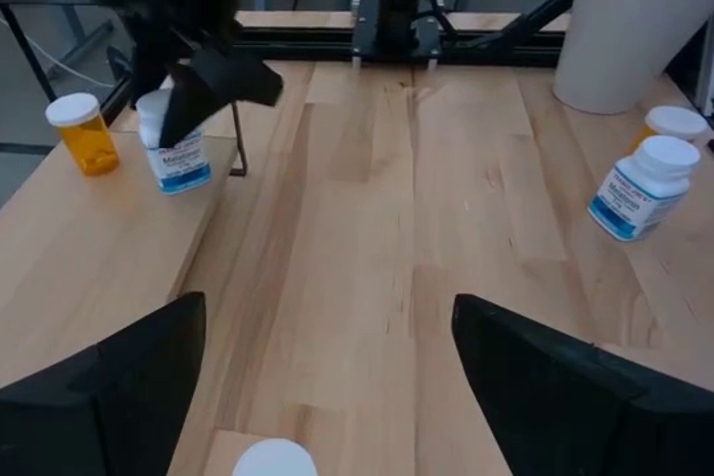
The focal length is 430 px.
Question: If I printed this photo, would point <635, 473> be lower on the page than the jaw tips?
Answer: Yes.

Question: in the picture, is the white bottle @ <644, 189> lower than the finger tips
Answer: No.

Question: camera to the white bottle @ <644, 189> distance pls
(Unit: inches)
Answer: 13.8 in or so.

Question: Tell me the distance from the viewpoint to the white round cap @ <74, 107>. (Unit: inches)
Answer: Around 14.9 in.

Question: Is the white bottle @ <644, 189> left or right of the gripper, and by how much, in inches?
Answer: I'd say 10.9 in right.

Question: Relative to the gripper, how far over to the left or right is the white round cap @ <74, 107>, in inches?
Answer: Best guess: 8.3 in left.

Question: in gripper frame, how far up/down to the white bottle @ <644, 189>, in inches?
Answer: In the gripper frame, the vertical correction needed to align with the white bottle @ <644, 189> is 0.9 in down.

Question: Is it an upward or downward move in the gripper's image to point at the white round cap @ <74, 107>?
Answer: Head up to aim at the white round cap @ <74, 107>.

